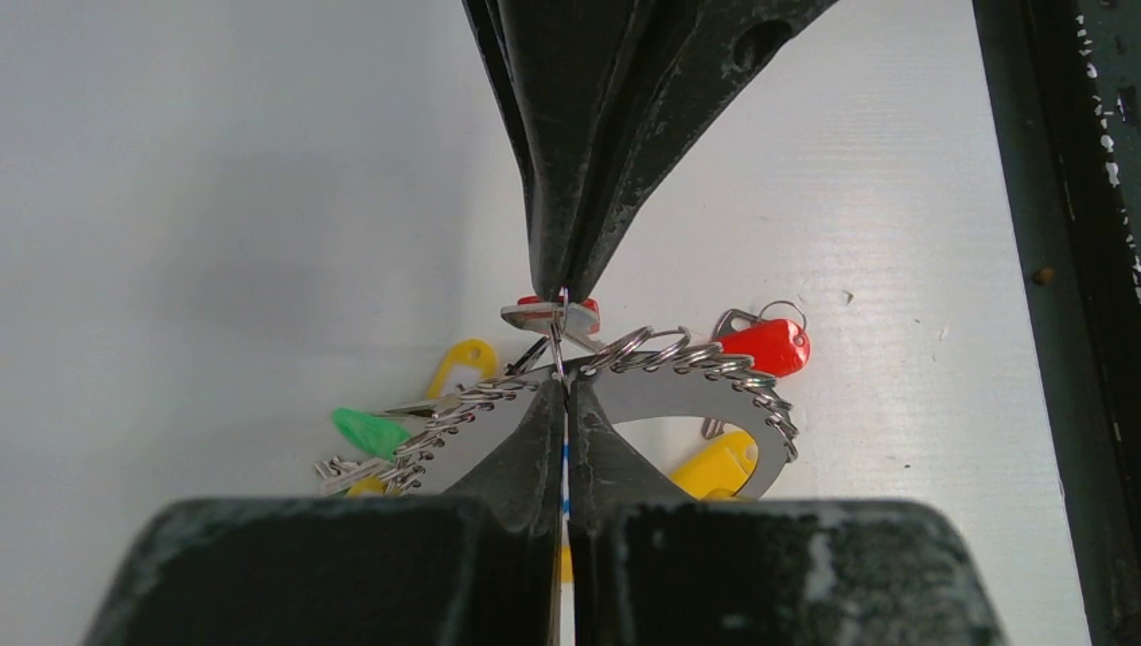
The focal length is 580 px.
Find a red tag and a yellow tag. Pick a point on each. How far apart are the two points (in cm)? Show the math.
Red tag: at (778, 343), depth ≈ 22.6 cm
Yellow tag: at (468, 360), depth ≈ 23.7 cm
Offset in the image plane ≈ 12.3 cm
Depth offset = 23.7 - 22.6 = 1.1 cm
Total distance = √(offset in the image plane² + depth offset²) = √(12.3² + 1.1²) = 12.3 cm
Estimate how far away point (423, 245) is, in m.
0.25
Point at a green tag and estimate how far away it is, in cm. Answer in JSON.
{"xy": [374, 434], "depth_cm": 22.7}
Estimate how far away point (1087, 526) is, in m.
0.22
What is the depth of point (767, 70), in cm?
26.2
